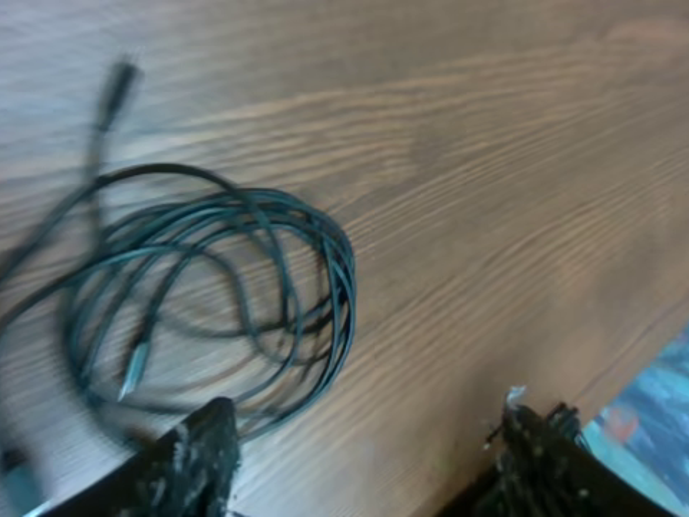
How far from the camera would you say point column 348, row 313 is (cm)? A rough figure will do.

Maybe 33 cm.

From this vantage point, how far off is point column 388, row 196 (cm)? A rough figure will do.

About 34 cm.

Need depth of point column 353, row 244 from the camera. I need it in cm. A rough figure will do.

I'd estimate 33 cm.

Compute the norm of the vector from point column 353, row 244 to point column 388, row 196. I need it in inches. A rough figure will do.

About 2 in.

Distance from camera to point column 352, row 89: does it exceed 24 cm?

Yes

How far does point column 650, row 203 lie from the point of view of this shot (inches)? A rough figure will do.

Somewhere near 22 in.

